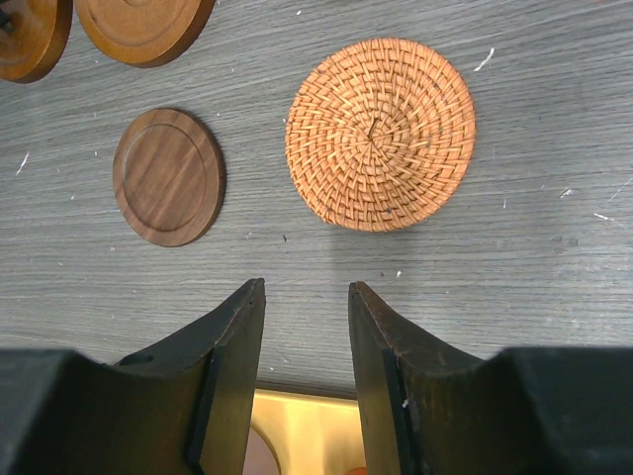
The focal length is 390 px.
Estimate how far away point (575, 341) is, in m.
0.182
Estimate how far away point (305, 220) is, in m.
0.226
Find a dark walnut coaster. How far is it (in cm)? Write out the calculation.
Position in the image: (170, 177)
Edge pixels: (169, 109), (169, 245)
Size in the image = 245 - 109 = 136 px
Physical size ≈ 8.7 cm
Depth = focal length * physical size / size in the image = 390 * 8.7 / 136 = 24.9 cm
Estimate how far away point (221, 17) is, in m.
0.230
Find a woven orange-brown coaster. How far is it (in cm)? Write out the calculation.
Position in the image: (381, 123)
Edge pixels: (380, 39), (380, 231)
Size in the image = 231 - 39 = 192 px
Physical size ≈ 9.6 cm
Depth = focal length * physical size / size in the image = 390 * 9.6 / 192 = 19.5 cm
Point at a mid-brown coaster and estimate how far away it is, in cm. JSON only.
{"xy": [34, 37], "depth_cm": 27.5}
